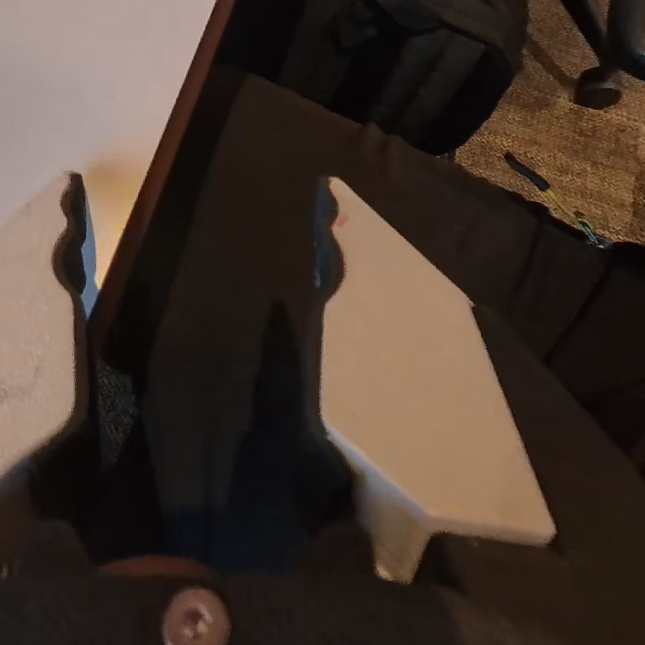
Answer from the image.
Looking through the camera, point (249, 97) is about 26.8 cm away.
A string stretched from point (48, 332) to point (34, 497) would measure 2.5 cm.
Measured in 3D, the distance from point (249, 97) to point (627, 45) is 15.2 cm.
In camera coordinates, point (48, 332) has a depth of 8.0 cm.
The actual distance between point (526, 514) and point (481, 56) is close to 52.7 cm.
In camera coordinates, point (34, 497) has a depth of 6.6 cm.
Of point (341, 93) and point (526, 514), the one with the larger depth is point (341, 93).
